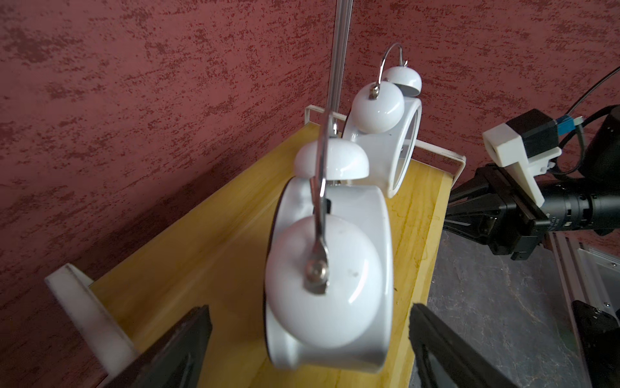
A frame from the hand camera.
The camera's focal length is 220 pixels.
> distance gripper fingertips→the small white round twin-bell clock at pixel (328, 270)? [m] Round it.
0.04 m
